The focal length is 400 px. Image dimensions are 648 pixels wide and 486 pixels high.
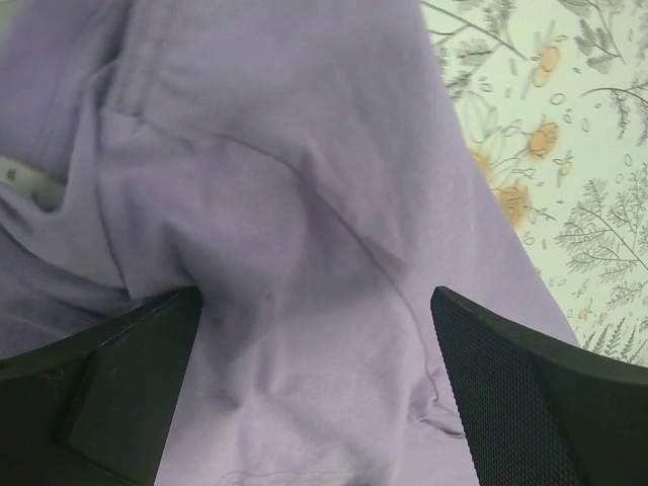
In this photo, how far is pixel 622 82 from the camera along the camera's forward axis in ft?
0.673

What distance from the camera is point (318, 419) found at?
20.2 cm

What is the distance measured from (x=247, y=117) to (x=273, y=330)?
0.087m

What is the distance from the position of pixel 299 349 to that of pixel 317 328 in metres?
0.013

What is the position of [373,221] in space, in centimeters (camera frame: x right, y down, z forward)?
(2.4, -1.1, 16.5)

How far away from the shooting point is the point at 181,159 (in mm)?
131

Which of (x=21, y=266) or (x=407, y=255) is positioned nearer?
(x=21, y=266)

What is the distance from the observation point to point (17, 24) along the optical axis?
10.1 cm

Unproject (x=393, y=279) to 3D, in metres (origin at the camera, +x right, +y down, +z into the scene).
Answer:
(0.035, 0.015, 0.180)

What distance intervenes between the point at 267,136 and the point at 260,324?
0.076 meters

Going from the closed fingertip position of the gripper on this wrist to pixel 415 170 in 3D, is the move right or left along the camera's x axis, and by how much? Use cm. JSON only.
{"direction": "right", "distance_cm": 4.2}

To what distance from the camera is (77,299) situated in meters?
0.137

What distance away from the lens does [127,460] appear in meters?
0.096

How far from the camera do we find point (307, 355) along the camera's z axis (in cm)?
18.2

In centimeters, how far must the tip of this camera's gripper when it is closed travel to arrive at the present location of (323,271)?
1.9

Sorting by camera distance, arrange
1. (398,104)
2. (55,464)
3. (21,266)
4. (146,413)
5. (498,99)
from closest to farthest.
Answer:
1. (55,464)
2. (146,413)
3. (21,266)
4. (398,104)
5. (498,99)

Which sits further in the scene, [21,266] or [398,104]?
[398,104]

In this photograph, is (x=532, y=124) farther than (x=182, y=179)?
Yes

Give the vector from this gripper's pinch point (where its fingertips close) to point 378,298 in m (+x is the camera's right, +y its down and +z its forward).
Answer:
(0.030, 0.005, 0.032)

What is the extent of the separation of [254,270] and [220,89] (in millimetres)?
65

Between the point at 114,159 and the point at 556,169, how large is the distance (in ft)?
0.698

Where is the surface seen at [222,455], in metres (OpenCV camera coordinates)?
(-0.045, 0.100, 0.189)

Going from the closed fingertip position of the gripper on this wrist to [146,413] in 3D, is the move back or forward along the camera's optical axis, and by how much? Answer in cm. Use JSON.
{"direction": "back", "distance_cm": 4.3}

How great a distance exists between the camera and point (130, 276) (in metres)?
0.139

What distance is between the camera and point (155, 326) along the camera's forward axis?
0.365ft

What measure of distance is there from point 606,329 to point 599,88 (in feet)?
0.703

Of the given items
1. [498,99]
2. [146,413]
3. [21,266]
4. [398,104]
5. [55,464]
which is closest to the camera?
[55,464]
